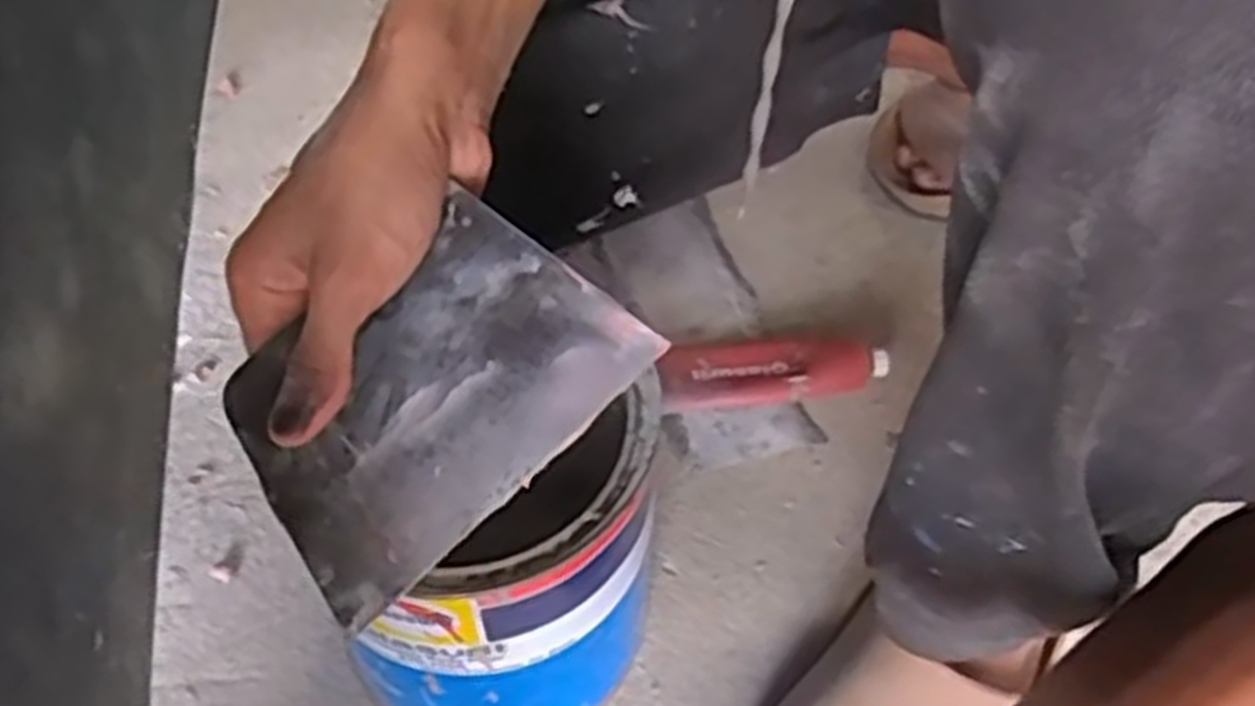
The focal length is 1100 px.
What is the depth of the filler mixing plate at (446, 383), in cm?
37.5
